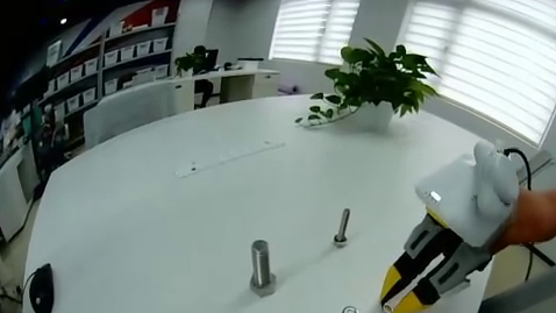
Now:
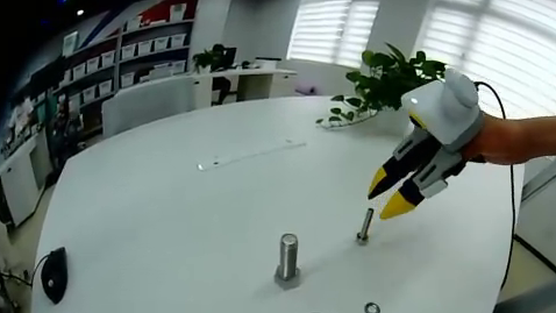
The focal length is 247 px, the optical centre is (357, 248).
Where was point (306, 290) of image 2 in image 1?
[282, 296]
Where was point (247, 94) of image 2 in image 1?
[230, 96]
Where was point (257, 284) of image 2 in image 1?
[234, 293]
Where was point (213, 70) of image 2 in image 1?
[195, 73]
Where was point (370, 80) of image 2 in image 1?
[349, 77]
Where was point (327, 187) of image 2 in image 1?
[305, 189]
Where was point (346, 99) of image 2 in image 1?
[325, 97]
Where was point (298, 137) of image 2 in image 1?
[277, 138]
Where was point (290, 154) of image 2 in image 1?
[268, 156]
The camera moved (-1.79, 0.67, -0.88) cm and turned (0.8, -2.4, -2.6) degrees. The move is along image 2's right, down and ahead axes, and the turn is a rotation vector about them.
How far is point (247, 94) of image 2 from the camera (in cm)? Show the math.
Same point in image 1: (230, 96)
Lens distortion: too large to triangulate
Depth ≈ 301.3 cm
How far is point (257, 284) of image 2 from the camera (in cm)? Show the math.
Same point in image 1: (234, 293)
Lens distortion: too large to triangulate
Depth ≈ 27.8 cm
